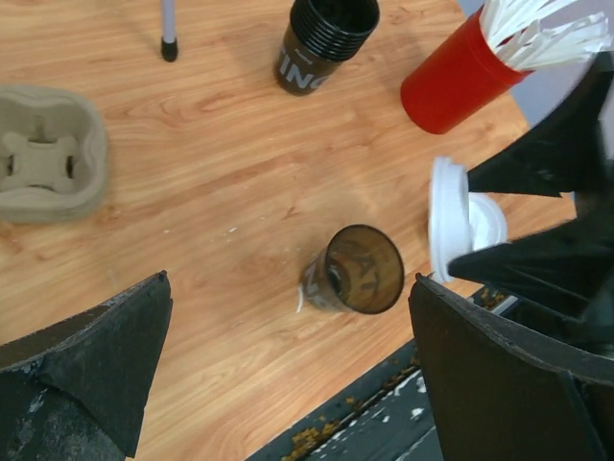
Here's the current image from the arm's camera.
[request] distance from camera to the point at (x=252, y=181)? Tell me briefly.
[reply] 48.4 cm from the camera.
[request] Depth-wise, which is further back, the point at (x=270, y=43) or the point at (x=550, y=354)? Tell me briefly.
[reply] The point at (x=270, y=43) is more distant.
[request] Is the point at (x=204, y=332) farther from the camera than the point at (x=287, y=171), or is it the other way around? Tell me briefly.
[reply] the point at (x=287, y=171)
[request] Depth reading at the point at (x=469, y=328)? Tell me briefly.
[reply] Roughly 10.2 cm from the viewpoint.
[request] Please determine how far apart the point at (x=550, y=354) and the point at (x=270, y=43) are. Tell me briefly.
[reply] Around 55.4 cm, point to point.
